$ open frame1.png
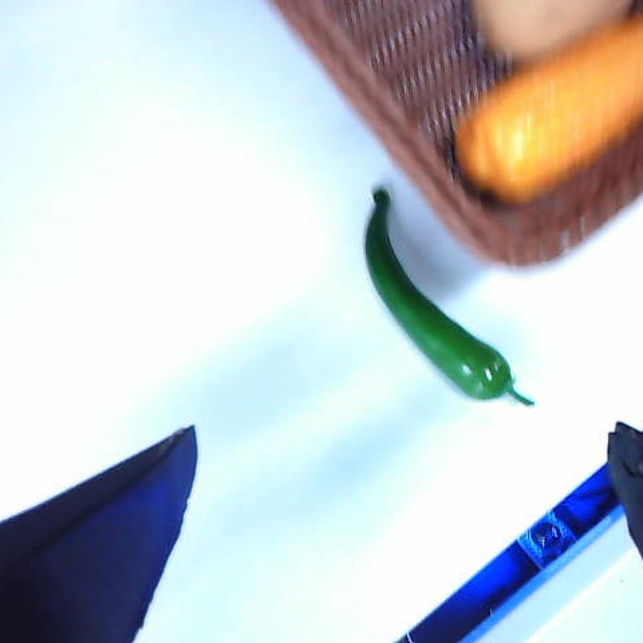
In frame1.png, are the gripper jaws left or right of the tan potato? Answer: left
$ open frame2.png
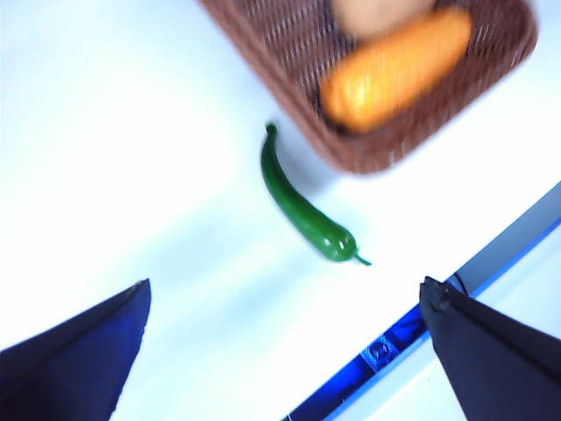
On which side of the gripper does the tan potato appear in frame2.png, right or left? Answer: right
